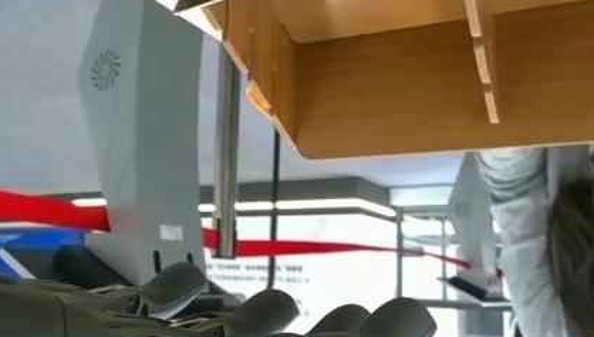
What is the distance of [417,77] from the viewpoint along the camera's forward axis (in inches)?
10.90

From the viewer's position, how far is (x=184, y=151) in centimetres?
129.4

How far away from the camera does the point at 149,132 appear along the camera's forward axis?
1.217m

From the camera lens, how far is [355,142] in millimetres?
281

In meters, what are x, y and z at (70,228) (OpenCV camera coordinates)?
(-0.432, 0.114, 1.131)

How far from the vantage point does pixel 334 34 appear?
0.294 meters

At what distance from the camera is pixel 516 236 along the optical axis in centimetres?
79.1

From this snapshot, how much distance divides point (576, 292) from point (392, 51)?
530 millimetres

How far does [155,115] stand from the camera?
1.238 m

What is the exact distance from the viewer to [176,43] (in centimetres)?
131.2

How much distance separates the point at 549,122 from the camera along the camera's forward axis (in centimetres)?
25.2

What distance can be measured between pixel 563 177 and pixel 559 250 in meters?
0.087

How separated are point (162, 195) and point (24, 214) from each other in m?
0.281

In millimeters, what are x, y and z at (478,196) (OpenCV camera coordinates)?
(1042, 167, 3657)

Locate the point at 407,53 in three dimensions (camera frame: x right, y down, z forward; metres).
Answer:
(0.049, -0.052, 0.282)
